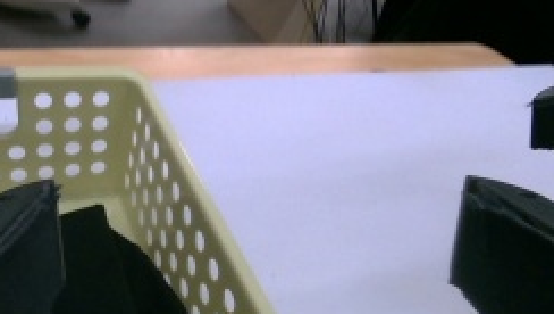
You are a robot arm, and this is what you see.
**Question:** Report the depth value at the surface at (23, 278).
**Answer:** 0.074 m

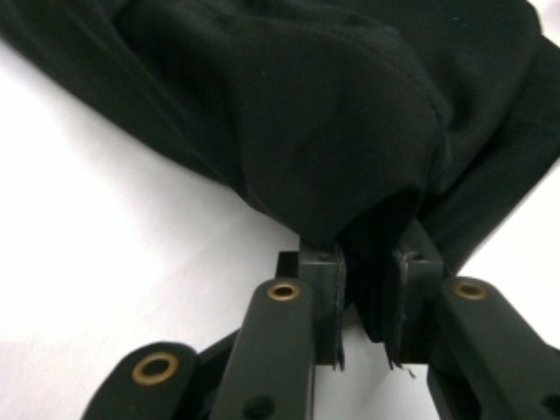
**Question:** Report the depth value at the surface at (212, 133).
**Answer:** 0.113 m

